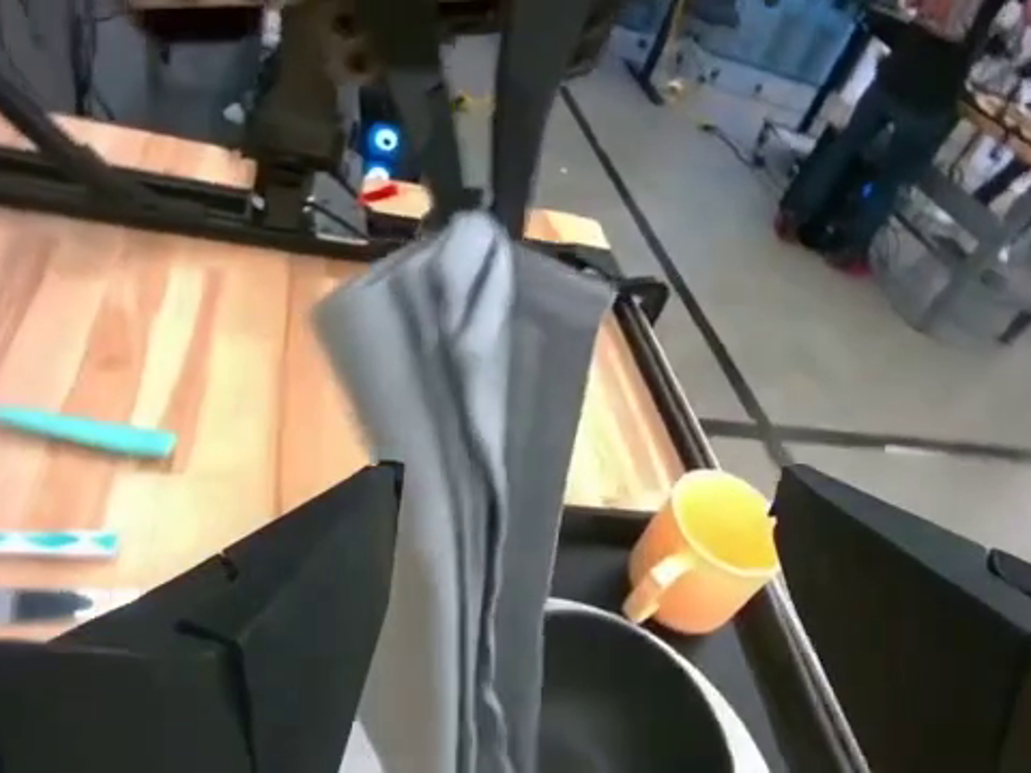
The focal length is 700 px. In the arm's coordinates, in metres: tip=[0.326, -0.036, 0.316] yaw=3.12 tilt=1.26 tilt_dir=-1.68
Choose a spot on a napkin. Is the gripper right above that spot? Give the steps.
Napkin: at (477, 494)
Going straight down, the gripper lands at: (477, 743)
Error right in the image: about -0.013 m
Error up in the image: about 0.033 m
Image right, in the arm's axes = (cos(yaw), sin(yaw)) = (cos(3.12), sin(3.12)) = (-1.000, 0.022)
Image up, in the arm's axes = (-sin(yaw), cos(yaw)) = (-0.022, -1.000)
Move = error right * image right + error up * image up = -0.013 * (-1.000, 0.022) + 0.033 * (-0.022, -1.000) = (0.012, -0.033) m
Goal = tip + move = (0.326, -0.036) + (0.012, -0.033) = (0.338, -0.069) m
Length of the move = sqrt(0.012^2 + (-0.033)^2) = 0.035 m
Lined up (within 0.02 m)? 0.035 >= 0.02, so no
